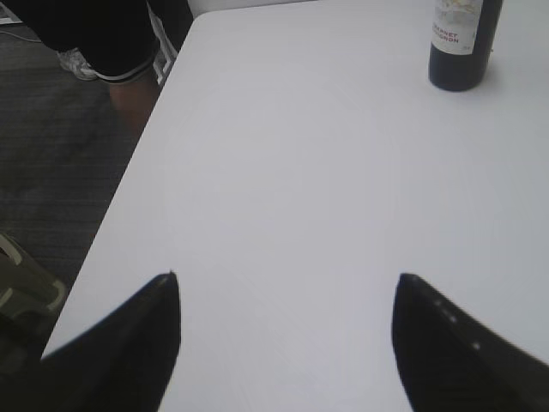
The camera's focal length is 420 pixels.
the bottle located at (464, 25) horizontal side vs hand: right
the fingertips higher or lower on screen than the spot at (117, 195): lower
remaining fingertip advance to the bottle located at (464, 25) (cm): 28.4
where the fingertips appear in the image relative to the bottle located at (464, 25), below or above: below
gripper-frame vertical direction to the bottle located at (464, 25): up
